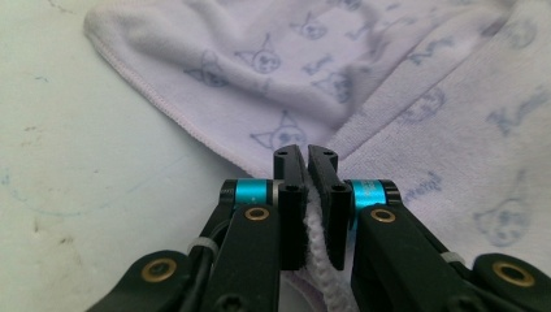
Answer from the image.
**Question:** So which is further, the point at (497, 157) or the point at (329, 65)?
A. the point at (497, 157)
B. the point at (329, 65)
**Answer:** B

**Question:** Give me the range from the camera to the point at (447, 284).
A. 0.027 m
B. 0.051 m
**Answer:** B

**Question:** Of the two, the point at (330, 116) and the point at (313, 164), which is closest to the camera?
A. the point at (330, 116)
B. the point at (313, 164)
**Answer:** B

